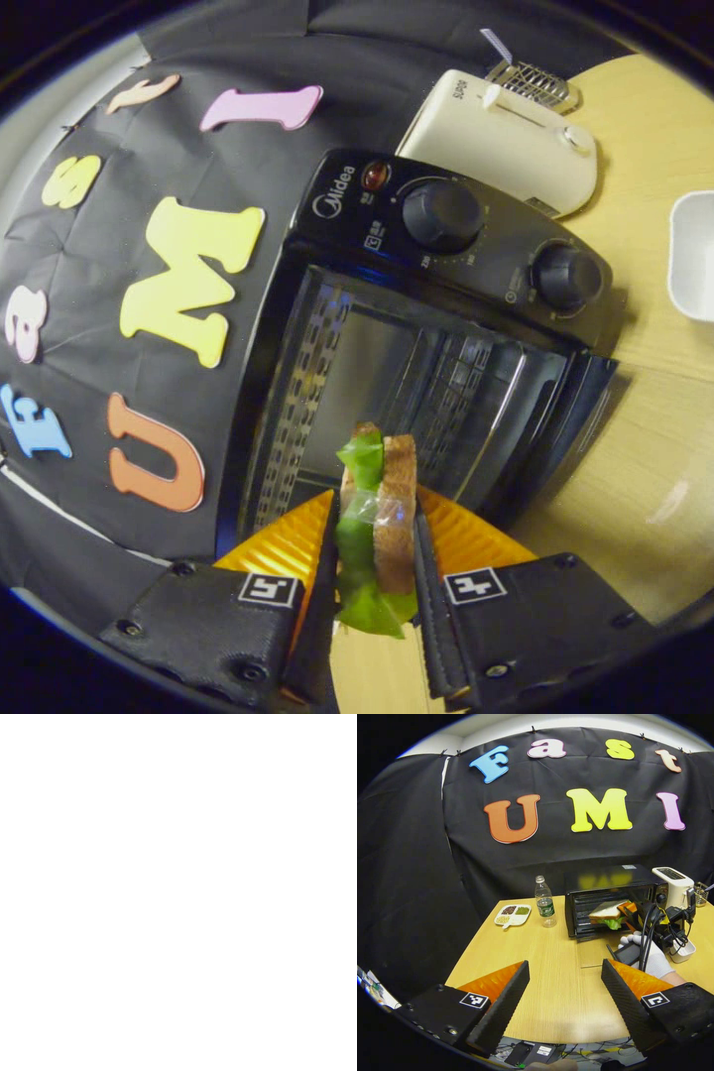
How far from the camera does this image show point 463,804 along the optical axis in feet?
2.314

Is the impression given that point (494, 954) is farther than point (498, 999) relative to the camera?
Yes

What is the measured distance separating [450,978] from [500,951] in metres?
0.219

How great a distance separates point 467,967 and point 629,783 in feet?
3.954

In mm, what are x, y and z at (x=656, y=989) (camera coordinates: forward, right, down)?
(64, 78, 77)

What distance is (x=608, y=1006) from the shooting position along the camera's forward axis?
23.3cm

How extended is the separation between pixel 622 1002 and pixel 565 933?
45.3cm

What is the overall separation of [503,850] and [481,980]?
0.796 meters

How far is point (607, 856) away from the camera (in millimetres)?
736

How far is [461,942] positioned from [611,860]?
1.014 meters

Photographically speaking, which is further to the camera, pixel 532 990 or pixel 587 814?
pixel 587 814

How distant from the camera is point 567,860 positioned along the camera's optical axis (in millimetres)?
785

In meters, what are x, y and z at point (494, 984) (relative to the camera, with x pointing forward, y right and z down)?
(0.098, -0.035, 0.078)

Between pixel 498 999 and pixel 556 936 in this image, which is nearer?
pixel 498 999

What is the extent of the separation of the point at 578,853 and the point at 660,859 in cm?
48.2

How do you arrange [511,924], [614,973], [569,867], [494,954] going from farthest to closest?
[569,867] > [511,924] > [494,954] > [614,973]

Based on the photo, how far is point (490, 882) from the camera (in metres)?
0.909

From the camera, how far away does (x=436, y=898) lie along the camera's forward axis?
0.733 m

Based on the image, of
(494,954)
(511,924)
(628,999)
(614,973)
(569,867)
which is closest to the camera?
(628,999)

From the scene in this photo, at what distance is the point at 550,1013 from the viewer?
0.256 meters

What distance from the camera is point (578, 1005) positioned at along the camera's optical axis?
0.856 feet

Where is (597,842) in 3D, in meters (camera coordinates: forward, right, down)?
(0.724, 0.303, -0.293)

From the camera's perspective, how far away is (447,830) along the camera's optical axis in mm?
758
